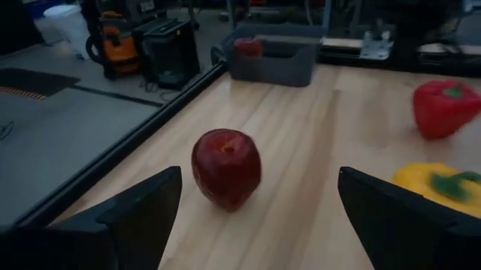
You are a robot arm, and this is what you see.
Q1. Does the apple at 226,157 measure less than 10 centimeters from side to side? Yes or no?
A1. yes

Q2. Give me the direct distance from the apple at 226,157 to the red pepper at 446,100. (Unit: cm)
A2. Somewhere around 28.0 centimeters.

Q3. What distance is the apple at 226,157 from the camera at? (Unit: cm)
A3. Roughly 22.3 centimeters from the viewpoint.

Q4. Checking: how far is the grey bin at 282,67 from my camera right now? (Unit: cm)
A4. Roughly 46.1 centimeters.

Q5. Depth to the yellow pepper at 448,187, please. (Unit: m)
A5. It's 0.183 meters away.

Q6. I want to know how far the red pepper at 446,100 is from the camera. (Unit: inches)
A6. Maybe 11.5 inches.

